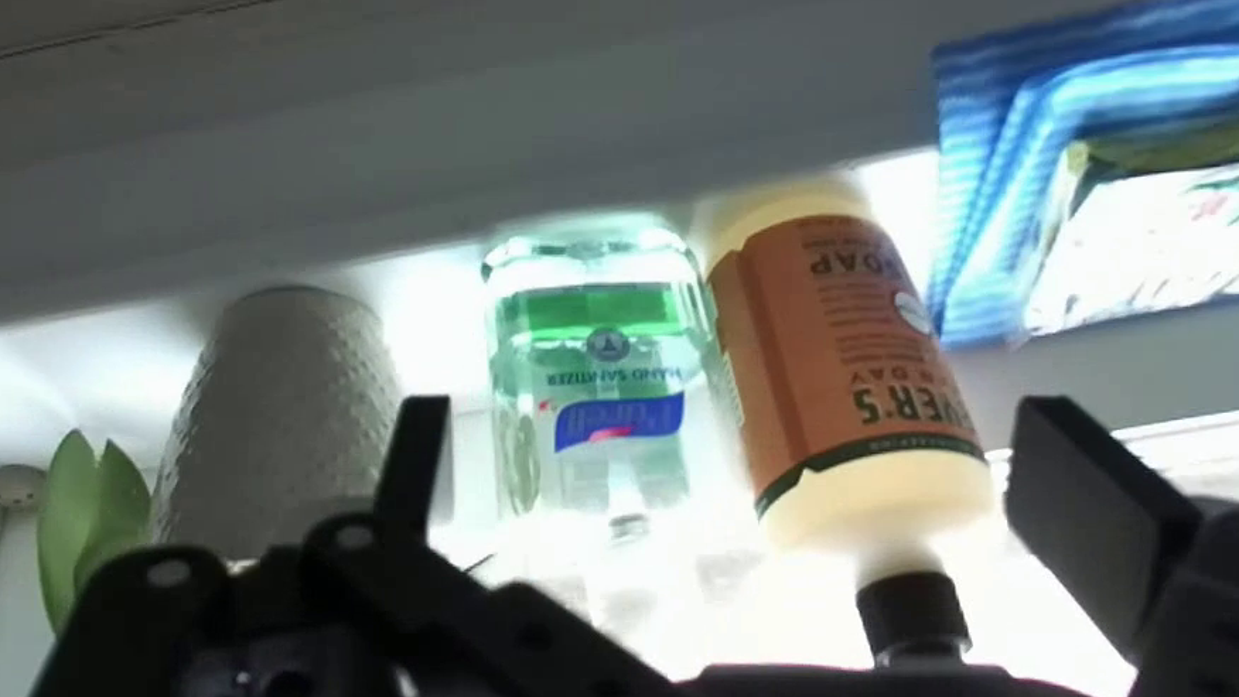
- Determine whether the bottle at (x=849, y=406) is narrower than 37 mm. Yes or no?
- No
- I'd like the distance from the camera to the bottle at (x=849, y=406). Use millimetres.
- 277 mm
